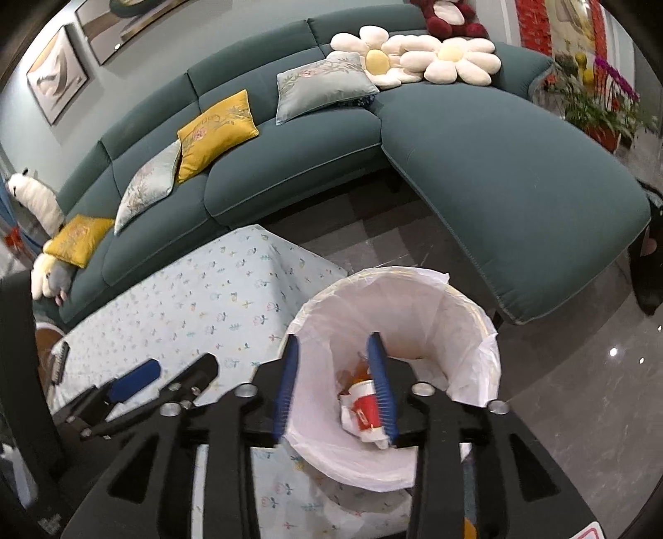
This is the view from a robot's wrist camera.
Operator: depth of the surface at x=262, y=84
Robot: 99.4cm.
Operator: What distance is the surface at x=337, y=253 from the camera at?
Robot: 99.2cm.
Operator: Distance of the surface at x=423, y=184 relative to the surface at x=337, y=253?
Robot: 46.9cm.
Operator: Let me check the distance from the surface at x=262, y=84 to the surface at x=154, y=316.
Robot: 119.8cm.
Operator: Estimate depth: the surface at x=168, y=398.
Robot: 9.2cm.
